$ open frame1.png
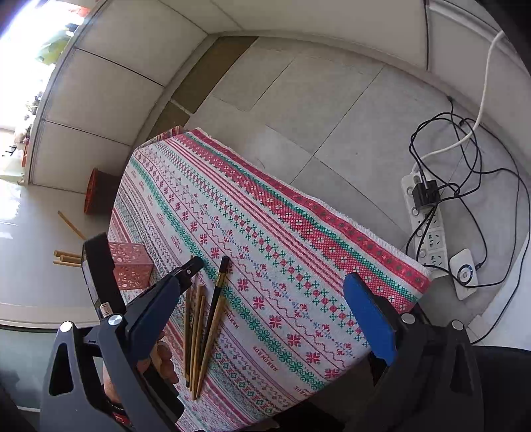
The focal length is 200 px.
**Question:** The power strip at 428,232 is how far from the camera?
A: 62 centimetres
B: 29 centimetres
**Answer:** B

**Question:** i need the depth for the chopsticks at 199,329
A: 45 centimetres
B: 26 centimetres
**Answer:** B

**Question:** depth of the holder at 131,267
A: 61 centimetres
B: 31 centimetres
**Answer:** B

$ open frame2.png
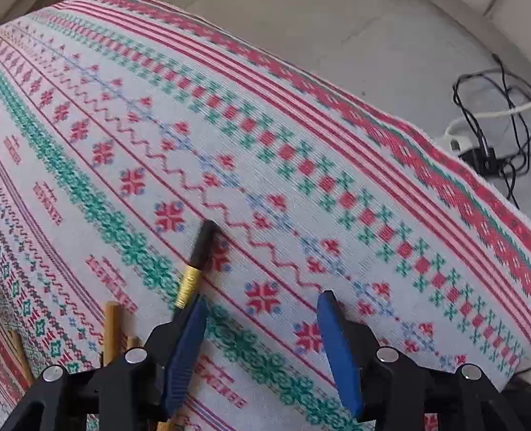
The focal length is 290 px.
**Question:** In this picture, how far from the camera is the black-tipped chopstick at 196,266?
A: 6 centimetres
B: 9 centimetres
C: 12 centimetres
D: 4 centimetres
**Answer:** C

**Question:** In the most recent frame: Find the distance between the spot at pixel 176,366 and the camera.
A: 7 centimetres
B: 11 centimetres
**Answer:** A

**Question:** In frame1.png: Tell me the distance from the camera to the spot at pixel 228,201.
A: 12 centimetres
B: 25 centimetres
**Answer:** B

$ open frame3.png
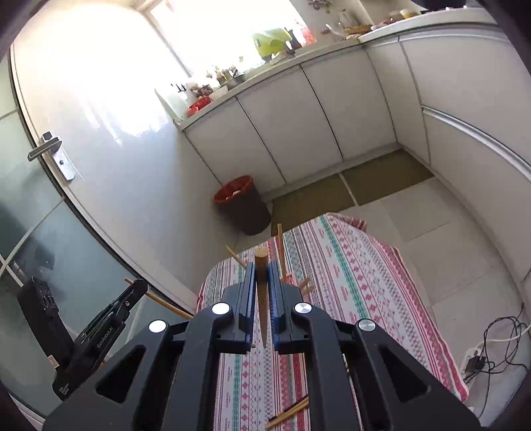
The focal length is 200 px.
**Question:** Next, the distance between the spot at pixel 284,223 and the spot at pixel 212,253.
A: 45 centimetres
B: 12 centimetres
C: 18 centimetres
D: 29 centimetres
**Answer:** A

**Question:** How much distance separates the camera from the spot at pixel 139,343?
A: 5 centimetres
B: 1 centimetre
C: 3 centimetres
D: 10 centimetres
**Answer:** A

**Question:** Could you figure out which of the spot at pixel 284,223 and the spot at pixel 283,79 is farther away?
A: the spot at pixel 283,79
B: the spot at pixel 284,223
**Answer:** B

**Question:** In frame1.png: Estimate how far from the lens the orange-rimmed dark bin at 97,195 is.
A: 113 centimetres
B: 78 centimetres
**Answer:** B

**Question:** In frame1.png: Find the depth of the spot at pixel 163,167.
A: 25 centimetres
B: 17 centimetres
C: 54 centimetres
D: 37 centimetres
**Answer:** D

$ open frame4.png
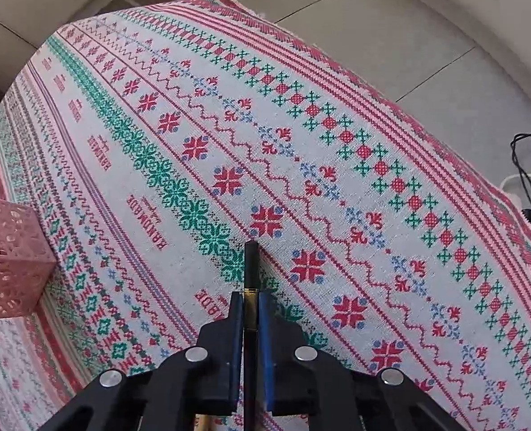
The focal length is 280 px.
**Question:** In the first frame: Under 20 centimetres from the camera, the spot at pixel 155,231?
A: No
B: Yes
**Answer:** A

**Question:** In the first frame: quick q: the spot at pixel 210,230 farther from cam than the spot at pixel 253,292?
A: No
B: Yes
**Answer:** B

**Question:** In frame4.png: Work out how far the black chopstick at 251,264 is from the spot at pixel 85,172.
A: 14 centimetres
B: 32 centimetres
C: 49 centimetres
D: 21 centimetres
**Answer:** A

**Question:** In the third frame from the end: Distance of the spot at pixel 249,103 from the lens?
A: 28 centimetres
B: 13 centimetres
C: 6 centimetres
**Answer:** B

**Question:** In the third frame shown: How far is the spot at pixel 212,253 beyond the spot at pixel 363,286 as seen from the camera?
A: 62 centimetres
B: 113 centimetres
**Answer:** A

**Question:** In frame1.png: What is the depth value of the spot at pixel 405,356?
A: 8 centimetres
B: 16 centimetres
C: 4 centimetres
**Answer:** C

